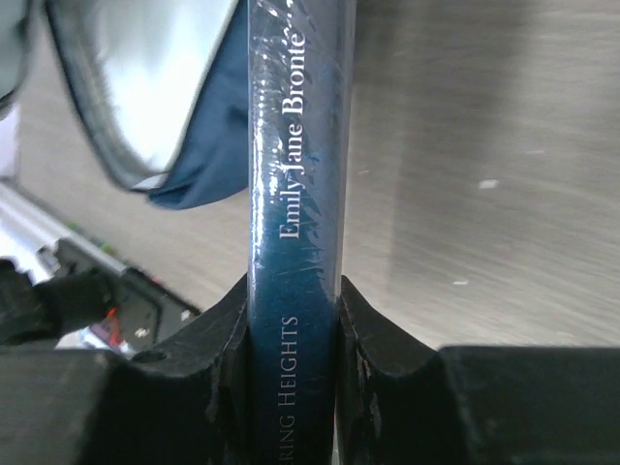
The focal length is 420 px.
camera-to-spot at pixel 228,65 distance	0.25 m
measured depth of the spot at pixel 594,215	0.22 m
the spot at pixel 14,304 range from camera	0.38 m
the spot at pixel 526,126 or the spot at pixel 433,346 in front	the spot at pixel 526,126
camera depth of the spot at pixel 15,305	0.38 m
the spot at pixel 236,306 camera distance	0.11 m
